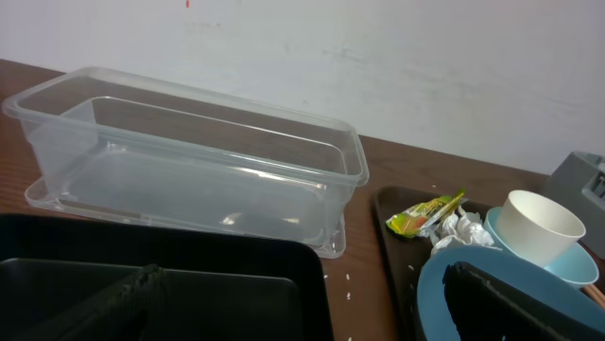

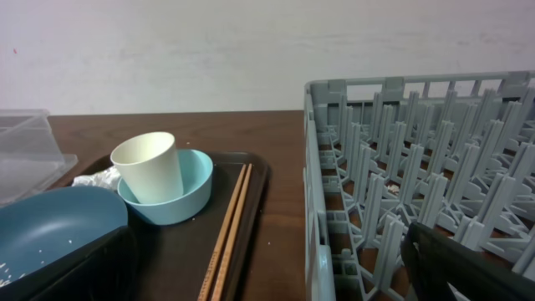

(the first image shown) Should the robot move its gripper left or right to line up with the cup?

right

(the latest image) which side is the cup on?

left

